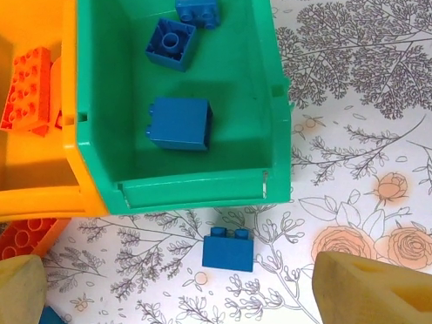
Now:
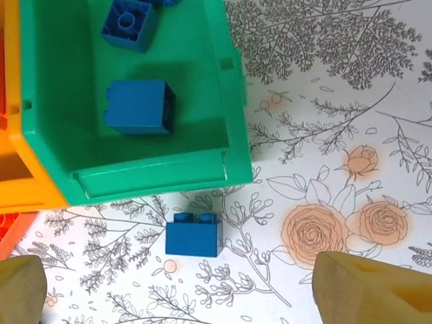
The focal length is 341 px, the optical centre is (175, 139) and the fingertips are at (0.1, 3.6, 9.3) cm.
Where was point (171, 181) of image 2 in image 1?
[211, 197]
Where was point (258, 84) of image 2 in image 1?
[293, 108]
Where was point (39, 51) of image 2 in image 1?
[94, 67]
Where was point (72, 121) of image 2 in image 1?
[117, 133]
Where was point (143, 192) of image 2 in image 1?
[183, 205]
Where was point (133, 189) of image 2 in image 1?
[174, 202]
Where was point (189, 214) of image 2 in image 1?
[224, 228]
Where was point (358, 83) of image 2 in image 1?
[390, 112]
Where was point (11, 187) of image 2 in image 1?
[54, 193]
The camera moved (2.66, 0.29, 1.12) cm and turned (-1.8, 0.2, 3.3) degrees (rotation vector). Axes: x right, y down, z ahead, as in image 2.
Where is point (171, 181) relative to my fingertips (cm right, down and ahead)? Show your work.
In image 1: (211, 197)
Lens distortion: small
With the camera's turn undone = (211, 197) rotated by (1.8, -0.2, -3.3) degrees = (213, 184)
Shift in x = 213 − 171 = 42 px
Pixels from centre = 213 − 175 = 38 px
Depth = (focal length × move right − pixels from centre × move ahead) ÷ shift = (341 × 2.66 − 38 × 1.12) ÷ 42 = (907.06 − 42.56) ÷ 42 = 864.5 ÷ 42 = 20.6 cm
Right of the camera = (x − centre x) × depth ÷ focal length = (171 − 175) × 20.6 ÷ 341 = -0.2 cm
Down from the camera = (y − centre y) × depth ÷ focal length = (181 − 139) × 20.6 ÷ 341 = 2.5 cm
Offset = (right, down, depth) − fingertips = (-0.2, 2.5, 20.6) − (0.1, 3.6, 9.3) = (-0.3, -1.1, 11.3) cm
Between the fingers? no
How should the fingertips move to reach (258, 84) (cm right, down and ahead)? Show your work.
In image 1: (293, 108)
Lens distortion: small
With the camera's turn undone = (293, 108) rotated by (1.8, -0.2, -3.3) degrees = (290, 90)
Shift in x = 290 − 258 = 32 px
Pixels from centre = 290 − 175 = 115 px
Depth = (focal length × move right − pixels from centre × move ahead) ÷ shift = (341 × 2.66 − 115 × 1.12) ÷ 32 = (907.06 − 128.8) ÷ 32 = 778.26 ÷ 32 = 24.3 cm
Right of the camera = (x − centre x) × depth ÷ focal length = (258 − 175) × 24.3 ÷ 341 = 5.9 cm
Down from the camera = (y − centre y) × depth ÷ focal length = (84 − 139) × 24.3 ÷ 341 = -3.9 cm
Offset = (right, down, depth) − fingertips = (5.9, -3.9, 24.3) − (0.1, 3.6, 9.3) = (5.8, -7.5, 15.0) cm
Between the fingers? no
